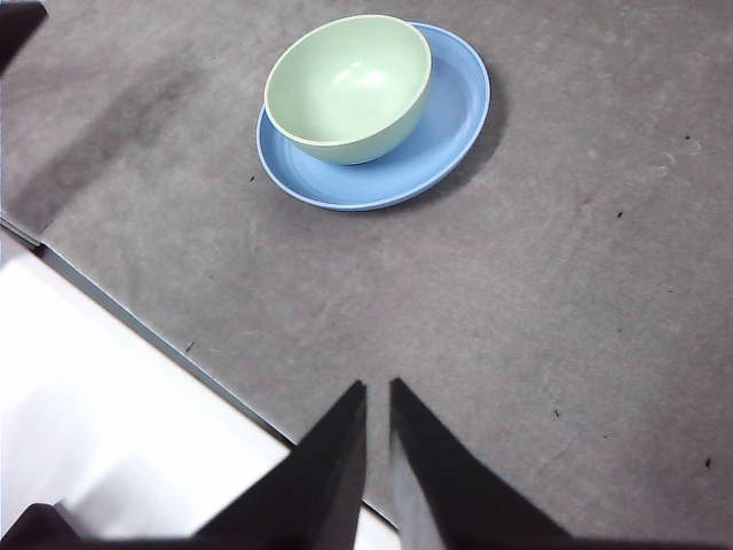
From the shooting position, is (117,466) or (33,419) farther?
(33,419)

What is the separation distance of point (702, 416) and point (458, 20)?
0.392 meters

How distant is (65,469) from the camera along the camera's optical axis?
1.236ft

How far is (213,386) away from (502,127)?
302mm

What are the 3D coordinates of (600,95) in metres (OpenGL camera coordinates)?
(0.178, 0.141, -0.412)

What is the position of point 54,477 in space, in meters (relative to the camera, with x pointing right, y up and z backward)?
(-0.234, -0.148, -0.376)

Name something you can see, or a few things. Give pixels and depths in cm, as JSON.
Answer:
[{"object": "bowl", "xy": [351, 86], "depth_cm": 45.9}, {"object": "plate", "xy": [452, 125], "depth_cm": 42.6}]

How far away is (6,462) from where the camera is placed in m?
0.391

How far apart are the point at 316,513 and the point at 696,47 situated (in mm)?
480

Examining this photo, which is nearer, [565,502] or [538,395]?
[565,502]

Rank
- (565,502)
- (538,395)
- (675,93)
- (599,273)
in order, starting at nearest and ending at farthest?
(565,502) → (538,395) → (599,273) → (675,93)

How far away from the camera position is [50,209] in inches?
19.89

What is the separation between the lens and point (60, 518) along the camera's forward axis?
1.176ft

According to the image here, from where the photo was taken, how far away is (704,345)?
0.313 meters

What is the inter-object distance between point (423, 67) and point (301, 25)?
20.7cm

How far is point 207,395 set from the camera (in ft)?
1.234

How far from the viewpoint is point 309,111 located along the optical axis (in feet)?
1.470

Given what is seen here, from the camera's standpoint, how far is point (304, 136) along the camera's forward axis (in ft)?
1.421
